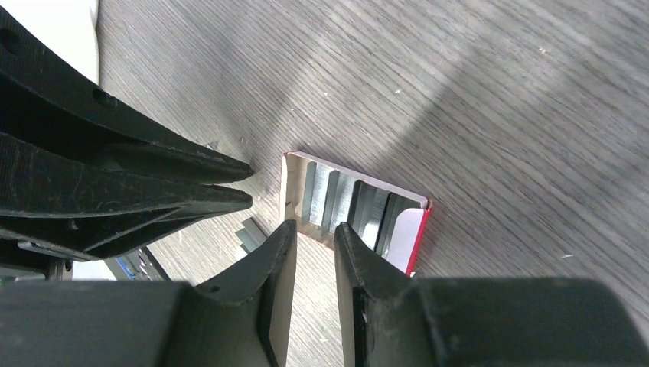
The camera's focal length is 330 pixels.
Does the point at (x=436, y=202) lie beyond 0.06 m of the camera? yes
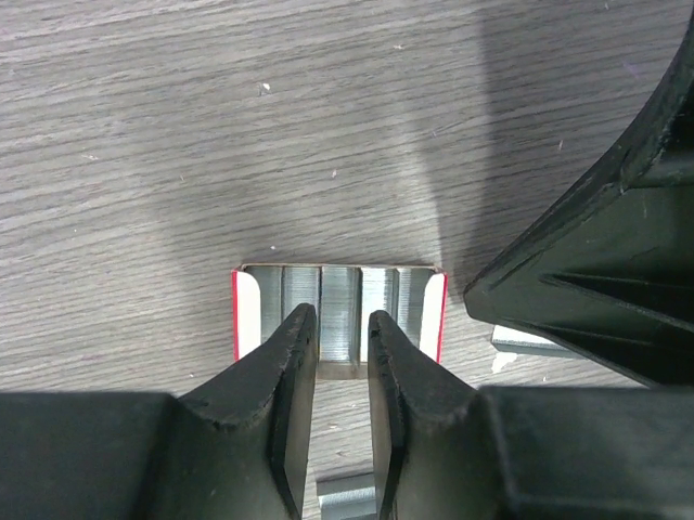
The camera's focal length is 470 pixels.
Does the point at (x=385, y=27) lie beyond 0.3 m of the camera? no
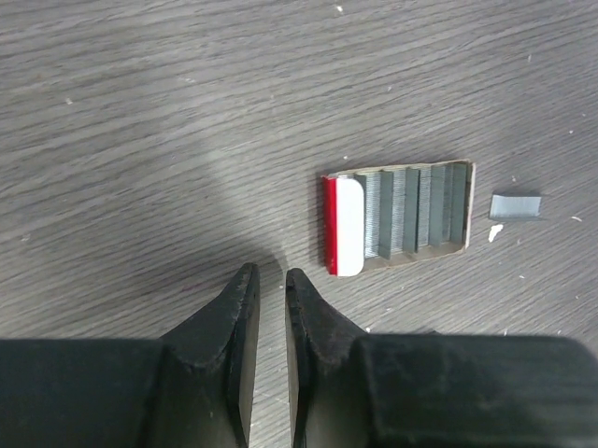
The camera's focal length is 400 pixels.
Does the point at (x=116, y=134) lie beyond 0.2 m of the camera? no
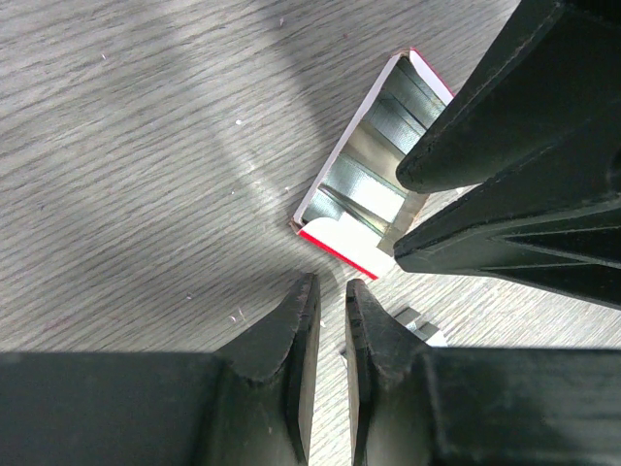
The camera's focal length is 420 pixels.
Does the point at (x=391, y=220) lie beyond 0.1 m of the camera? yes
